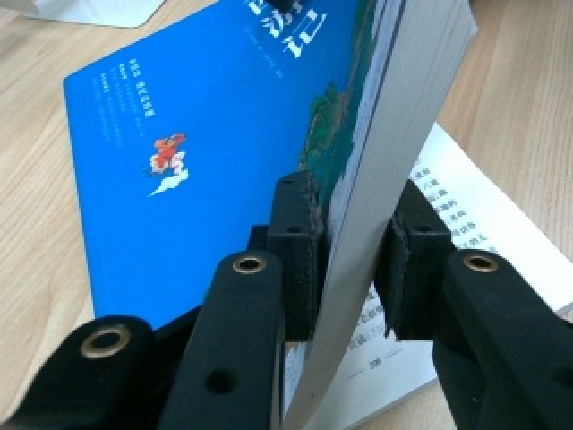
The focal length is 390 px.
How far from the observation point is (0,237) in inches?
8.84

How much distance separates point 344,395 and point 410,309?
8.1cm

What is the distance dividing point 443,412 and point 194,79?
0.637 feet

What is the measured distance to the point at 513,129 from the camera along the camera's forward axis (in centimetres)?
19.8

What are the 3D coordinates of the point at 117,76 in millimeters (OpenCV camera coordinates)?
(-99, -81, 234)

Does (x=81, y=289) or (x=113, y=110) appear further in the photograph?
(x=113, y=110)

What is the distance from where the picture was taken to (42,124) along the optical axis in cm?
27.5

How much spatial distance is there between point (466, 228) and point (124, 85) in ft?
0.66

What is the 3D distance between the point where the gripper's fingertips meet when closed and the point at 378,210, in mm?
31

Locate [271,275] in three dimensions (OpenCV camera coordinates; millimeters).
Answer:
(-3, 11, 74)

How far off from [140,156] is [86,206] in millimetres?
34

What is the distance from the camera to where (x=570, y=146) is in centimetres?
18.6

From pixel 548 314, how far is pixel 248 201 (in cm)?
12.1

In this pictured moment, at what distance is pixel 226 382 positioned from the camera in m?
0.05

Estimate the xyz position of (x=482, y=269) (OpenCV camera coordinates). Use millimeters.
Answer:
(38, 10, 72)

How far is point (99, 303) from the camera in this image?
162 millimetres

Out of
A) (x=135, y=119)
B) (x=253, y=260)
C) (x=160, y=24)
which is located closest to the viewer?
(x=253, y=260)

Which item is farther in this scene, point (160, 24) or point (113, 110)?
point (160, 24)

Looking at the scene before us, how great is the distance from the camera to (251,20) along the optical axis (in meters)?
0.22

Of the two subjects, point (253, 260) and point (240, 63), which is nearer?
point (253, 260)

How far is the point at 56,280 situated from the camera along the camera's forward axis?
0.661 ft

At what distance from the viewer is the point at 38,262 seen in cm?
21.0

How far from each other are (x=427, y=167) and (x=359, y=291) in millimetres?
124

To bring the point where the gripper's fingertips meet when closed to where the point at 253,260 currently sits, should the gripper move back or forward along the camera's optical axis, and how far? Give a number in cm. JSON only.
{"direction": "back", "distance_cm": 3.1}

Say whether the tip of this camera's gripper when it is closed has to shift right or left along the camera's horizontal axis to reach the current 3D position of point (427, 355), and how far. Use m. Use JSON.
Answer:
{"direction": "right", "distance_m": 0.037}

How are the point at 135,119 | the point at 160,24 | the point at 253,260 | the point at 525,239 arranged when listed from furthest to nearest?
the point at 160,24
the point at 135,119
the point at 525,239
the point at 253,260

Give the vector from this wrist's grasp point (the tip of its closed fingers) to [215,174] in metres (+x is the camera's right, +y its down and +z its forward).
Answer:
(-0.049, -0.020, 0.064)
